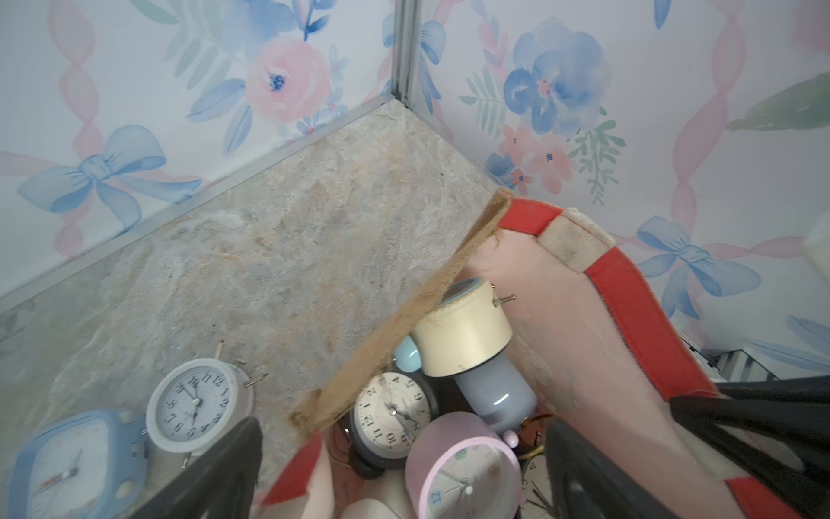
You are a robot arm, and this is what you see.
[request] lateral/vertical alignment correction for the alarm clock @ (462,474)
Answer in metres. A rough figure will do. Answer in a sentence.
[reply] Move 0.04m to the right and 0.15m down.
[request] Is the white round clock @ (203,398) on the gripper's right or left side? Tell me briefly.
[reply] Left, judging by the image.
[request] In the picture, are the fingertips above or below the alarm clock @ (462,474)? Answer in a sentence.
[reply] The fingertips appear above the alarm clock @ (462,474) in the picture.
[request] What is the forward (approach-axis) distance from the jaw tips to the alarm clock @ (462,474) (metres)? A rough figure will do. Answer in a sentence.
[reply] It's 0.07m.
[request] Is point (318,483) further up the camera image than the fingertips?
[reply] No.
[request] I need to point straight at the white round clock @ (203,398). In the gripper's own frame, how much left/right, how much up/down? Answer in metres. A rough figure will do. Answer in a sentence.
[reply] You'd move 0.21m to the left and 0.16m down.
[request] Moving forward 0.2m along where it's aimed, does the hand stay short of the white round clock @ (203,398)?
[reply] no
